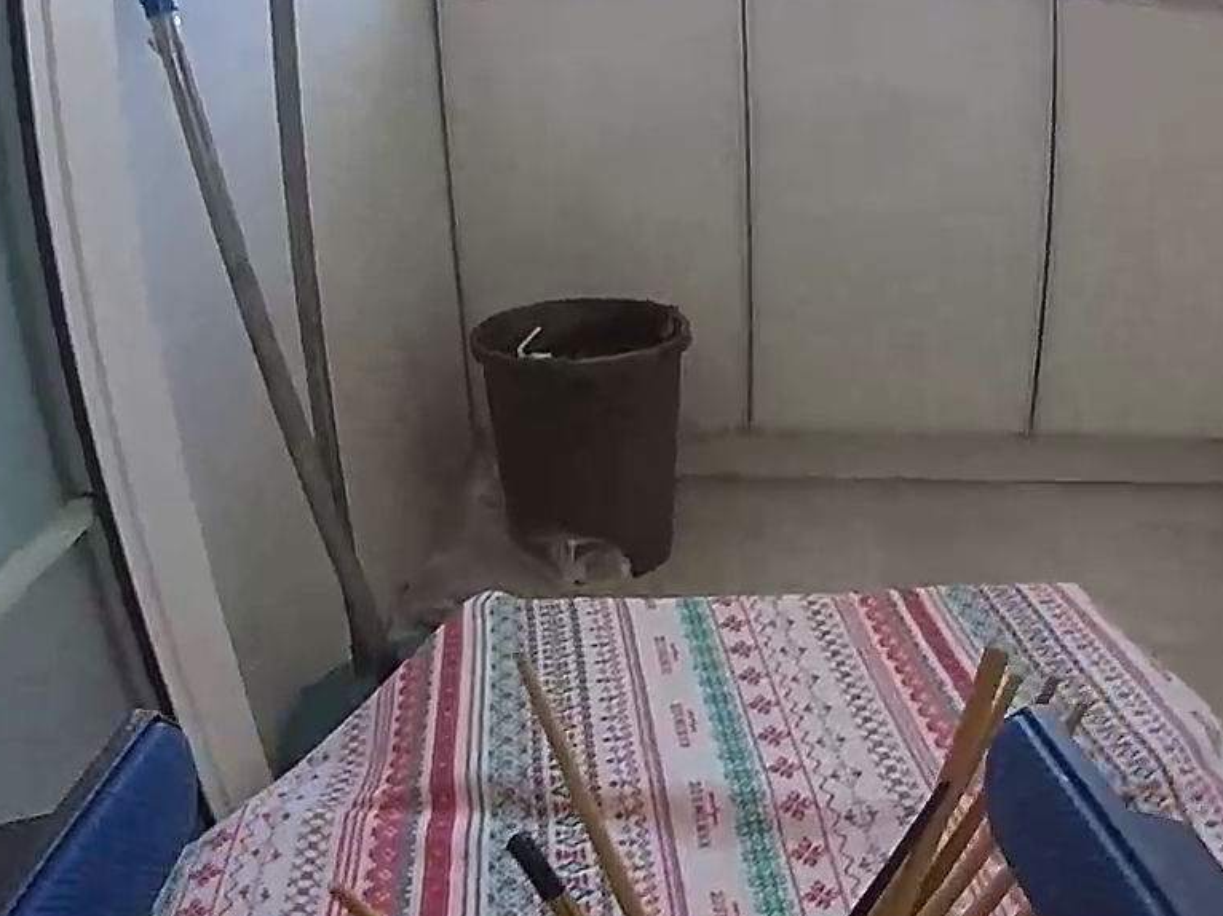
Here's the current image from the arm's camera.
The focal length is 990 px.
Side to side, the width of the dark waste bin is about 8.4 inches.
